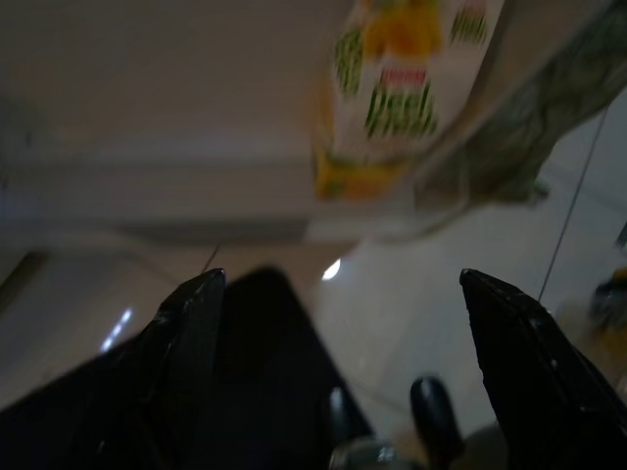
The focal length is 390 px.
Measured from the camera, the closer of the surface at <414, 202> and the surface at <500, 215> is the surface at <414, 202>.
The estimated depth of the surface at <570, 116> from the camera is 0.475 m.
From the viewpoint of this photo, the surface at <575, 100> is 0.455 m away.
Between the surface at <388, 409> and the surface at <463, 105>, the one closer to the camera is the surface at <463, 105>.
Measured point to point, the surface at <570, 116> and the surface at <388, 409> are 0.514 m apart.
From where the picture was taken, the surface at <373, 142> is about 0.242 m away.
